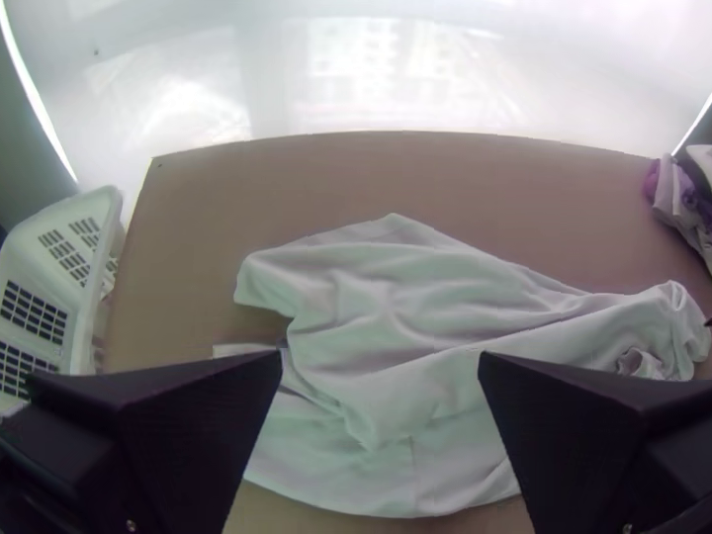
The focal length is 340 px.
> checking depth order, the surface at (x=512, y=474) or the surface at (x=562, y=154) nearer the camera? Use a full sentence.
Depth-wise, of the surface at (x=512, y=474) and the surface at (x=562, y=154), the nearer is the surface at (x=512, y=474).
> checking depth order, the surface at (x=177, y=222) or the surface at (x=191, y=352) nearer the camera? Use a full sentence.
Depth-wise, of the surface at (x=177, y=222) and the surface at (x=191, y=352), the nearer is the surface at (x=191, y=352).
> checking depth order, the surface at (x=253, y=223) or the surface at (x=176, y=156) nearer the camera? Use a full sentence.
Depth-wise, of the surface at (x=253, y=223) and the surface at (x=176, y=156), the nearer is the surface at (x=253, y=223).
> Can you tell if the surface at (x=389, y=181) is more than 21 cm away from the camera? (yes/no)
Yes
